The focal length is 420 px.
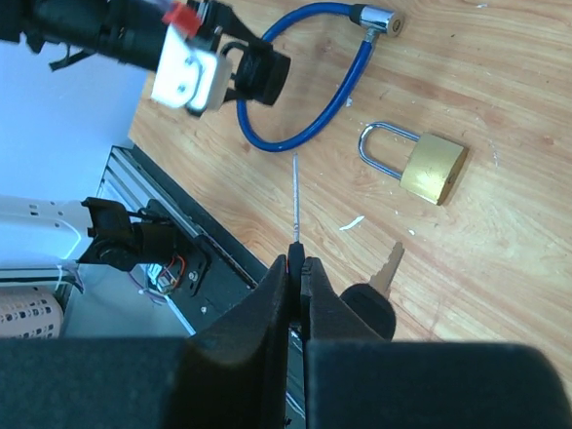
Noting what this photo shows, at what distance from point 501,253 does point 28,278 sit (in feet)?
2.953

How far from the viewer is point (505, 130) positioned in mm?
346

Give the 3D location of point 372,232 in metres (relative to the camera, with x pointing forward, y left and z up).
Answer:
(0.431, -0.091, -0.019)

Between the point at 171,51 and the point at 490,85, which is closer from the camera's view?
the point at 171,51

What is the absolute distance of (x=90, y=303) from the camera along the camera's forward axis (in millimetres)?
883

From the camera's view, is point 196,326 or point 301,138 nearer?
point 301,138

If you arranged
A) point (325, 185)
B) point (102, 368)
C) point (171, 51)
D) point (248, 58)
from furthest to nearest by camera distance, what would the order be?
point (325, 185)
point (248, 58)
point (171, 51)
point (102, 368)

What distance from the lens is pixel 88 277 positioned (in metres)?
0.900

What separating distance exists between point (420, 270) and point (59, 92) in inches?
27.48

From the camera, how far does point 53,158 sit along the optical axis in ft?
2.676

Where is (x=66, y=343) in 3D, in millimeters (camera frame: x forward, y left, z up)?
(36, 18, -11)

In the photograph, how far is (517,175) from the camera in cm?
33.6

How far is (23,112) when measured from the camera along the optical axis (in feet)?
2.453

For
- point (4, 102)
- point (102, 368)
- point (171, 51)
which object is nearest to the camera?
point (102, 368)

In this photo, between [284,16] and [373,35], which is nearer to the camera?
[373,35]

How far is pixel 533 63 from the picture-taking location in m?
0.334

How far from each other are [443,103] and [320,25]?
205 mm

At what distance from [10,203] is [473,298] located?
1.665 ft

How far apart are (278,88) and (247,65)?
0.038 m

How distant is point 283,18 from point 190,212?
1.076ft

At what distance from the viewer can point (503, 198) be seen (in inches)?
13.47

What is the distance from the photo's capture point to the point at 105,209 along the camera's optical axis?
0.590m

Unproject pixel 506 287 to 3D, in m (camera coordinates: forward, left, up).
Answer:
(0.335, -0.183, -0.060)
